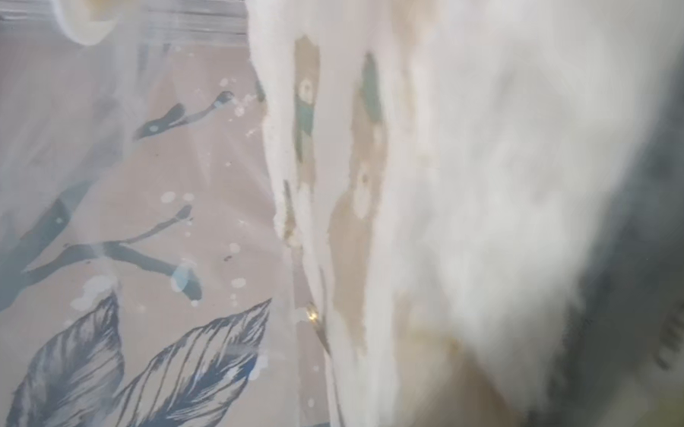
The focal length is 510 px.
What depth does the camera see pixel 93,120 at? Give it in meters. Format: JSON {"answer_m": 0.624}
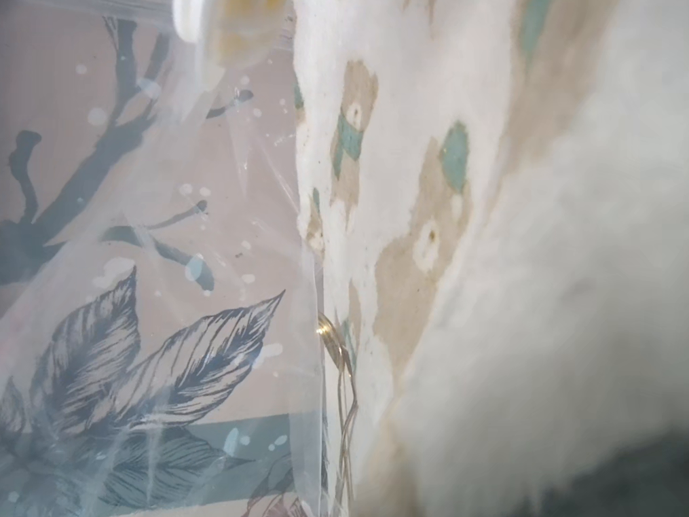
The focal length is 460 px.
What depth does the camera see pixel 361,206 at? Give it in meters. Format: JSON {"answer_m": 0.231}
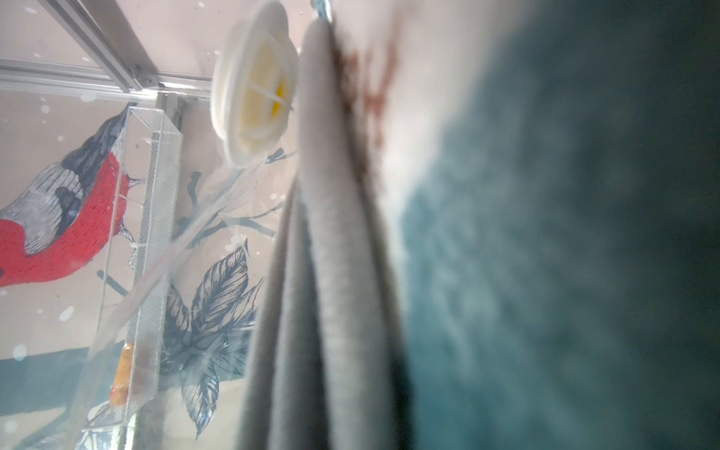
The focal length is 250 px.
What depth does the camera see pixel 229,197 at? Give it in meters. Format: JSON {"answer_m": 0.536}
